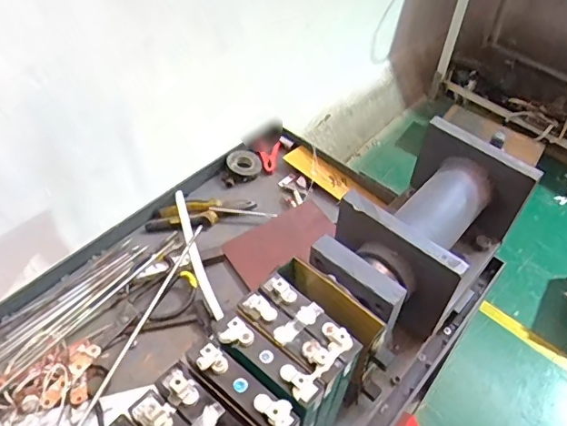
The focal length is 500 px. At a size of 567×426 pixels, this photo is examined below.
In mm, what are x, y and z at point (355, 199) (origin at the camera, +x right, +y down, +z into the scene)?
(103, -19, 711)

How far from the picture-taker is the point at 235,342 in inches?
21.02

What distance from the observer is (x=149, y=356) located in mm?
856

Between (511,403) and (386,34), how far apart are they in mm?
1454

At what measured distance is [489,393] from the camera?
155.8 cm

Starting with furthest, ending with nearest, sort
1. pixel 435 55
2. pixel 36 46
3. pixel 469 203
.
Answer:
pixel 435 55
pixel 36 46
pixel 469 203

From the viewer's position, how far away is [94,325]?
86.5cm

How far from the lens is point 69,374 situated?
77.7 cm

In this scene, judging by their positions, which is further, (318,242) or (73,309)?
(73,309)

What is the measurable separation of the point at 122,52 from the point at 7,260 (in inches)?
24.29

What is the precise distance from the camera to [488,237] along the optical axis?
35.89 inches

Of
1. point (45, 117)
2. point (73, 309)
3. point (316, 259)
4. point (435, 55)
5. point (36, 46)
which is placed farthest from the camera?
point (435, 55)

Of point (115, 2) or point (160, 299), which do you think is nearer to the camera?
point (160, 299)

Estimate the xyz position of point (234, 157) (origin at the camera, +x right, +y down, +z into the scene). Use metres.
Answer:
(-0.105, -0.120, 1.108)

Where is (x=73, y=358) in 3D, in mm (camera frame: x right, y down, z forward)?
(-323, 223, 801)

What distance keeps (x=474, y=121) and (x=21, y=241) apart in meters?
1.72

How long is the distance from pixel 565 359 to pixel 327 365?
151.6cm

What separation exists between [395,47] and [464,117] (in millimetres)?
419

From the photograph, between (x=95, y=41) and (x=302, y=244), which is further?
(x=95, y=41)

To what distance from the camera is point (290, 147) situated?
114.4cm

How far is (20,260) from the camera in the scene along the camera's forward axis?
138.4cm

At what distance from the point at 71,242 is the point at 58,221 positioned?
0.08 m

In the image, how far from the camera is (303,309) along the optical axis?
22.38 inches
